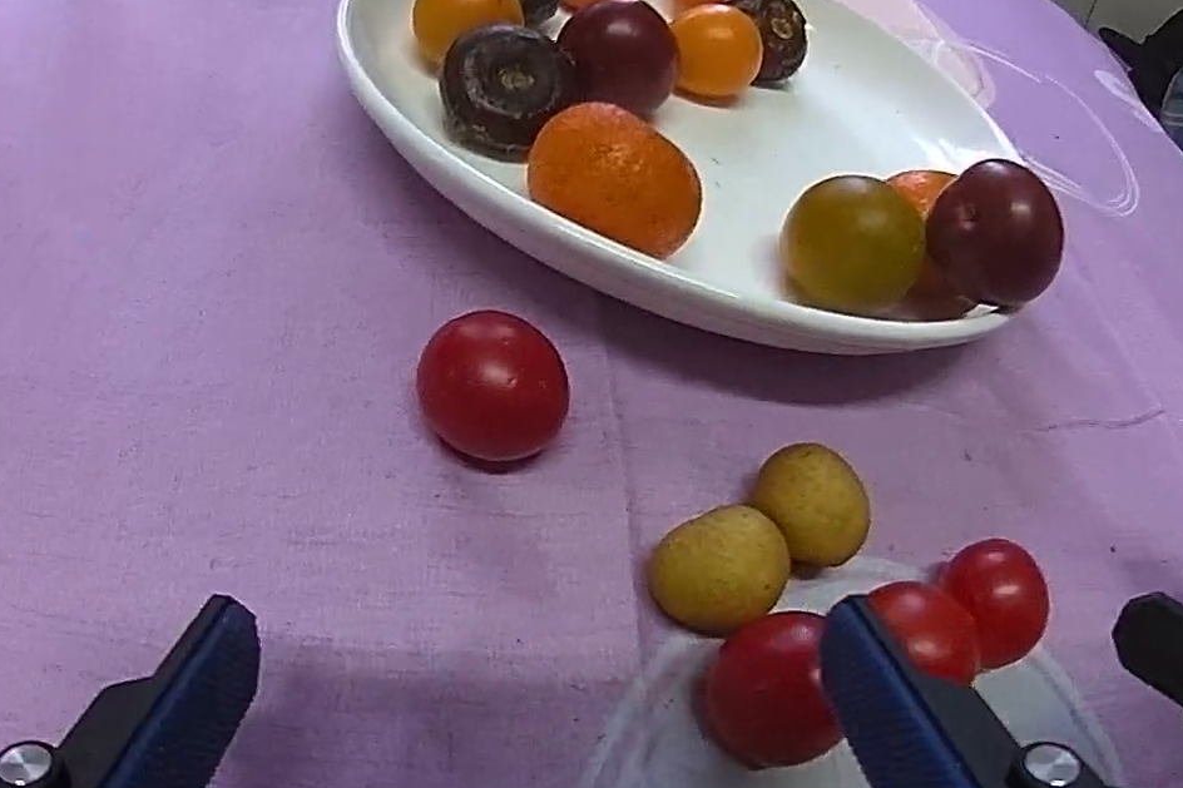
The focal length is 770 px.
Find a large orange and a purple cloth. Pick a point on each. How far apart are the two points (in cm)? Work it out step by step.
Large orange: at (599, 167), depth ≈ 17.1 cm
Purple cloth: at (21, 320), depth ≈ 16.1 cm
Difference in the image plane ≈ 14.7 cm
Depth difference = 17.1 - 16.1 = 1.0 cm
Total distance = √(difference in the image plane² + depth difference²) = √(14.7² + 1.0²) = 14.7 cm
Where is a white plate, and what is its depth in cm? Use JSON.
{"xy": [864, 105], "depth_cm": 29.8}
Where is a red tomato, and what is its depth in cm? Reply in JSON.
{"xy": [996, 580], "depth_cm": 14.5}
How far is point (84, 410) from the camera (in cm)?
15.3
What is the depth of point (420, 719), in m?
0.13
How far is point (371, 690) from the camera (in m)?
0.13
